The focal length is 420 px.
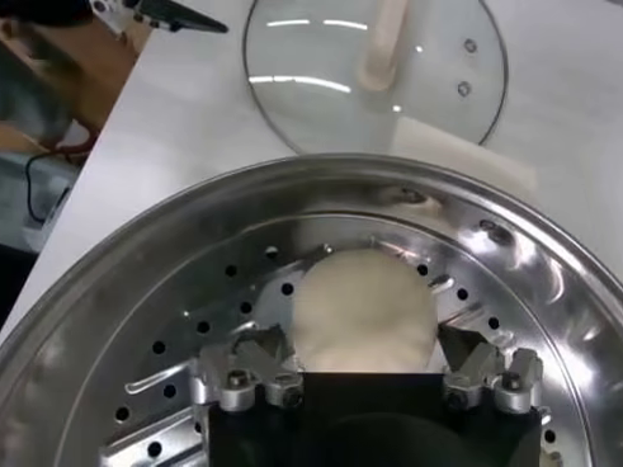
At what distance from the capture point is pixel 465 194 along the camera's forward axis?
0.189 m

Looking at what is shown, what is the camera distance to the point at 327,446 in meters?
0.124

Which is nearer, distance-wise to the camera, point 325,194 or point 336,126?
point 325,194

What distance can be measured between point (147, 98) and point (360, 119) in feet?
0.708

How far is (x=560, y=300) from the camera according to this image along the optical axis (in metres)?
0.199

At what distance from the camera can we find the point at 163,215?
173 mm

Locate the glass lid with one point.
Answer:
[312,78]

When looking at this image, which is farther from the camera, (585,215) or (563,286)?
(585,215)

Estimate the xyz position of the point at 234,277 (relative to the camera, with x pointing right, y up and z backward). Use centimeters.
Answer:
(-4.3, -2.5, -23.9)

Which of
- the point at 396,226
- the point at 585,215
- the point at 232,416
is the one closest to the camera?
the point at 232,416

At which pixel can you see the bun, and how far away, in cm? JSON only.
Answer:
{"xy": [360, 311], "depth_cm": 20.2}

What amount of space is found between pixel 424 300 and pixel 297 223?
8.0 centimetres

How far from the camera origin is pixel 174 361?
8.95 inches

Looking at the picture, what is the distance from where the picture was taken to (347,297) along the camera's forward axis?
204 mm

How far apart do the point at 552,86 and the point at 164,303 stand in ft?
1.528

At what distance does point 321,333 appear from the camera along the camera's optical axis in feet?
0.676

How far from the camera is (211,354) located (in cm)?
17.0

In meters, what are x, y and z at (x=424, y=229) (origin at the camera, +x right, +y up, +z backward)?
(0.061, 0.002, -0.224)

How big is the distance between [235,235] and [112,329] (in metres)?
0.077
